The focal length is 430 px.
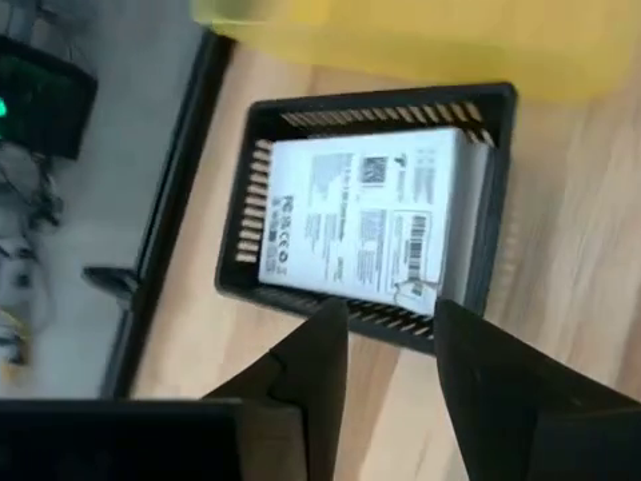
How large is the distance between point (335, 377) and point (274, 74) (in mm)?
291

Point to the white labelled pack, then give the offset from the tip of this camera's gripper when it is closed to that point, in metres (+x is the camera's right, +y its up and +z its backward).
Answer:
(358, 219), offset (0.001, 0.031, -0.110)

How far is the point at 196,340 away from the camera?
1.115 feet

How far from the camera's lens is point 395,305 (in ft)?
0.661

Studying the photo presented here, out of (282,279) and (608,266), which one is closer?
(608,266)

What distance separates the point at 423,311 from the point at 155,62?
224.6cm

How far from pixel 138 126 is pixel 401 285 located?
217.2cm

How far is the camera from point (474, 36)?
0.233 m

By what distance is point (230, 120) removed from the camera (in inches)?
13.92

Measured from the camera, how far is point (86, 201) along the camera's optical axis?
7.563 feet

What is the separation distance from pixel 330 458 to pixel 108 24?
2.887 meters

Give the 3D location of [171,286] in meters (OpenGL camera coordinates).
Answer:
(-0.123, -0.038, -0.368)

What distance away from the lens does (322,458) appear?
0.072 meters

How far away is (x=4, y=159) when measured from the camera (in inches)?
94.11

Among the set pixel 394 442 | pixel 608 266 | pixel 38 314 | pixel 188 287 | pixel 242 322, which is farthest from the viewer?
pixel 38 314

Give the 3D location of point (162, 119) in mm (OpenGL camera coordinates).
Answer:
(-700, 538, -1983)

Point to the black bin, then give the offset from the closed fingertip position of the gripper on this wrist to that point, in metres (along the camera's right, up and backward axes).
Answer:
(238, 247), offset (-0.067, 0.016, -0.151)

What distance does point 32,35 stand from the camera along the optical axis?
2.445 m

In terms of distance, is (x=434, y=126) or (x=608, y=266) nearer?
(x=608, y=266)
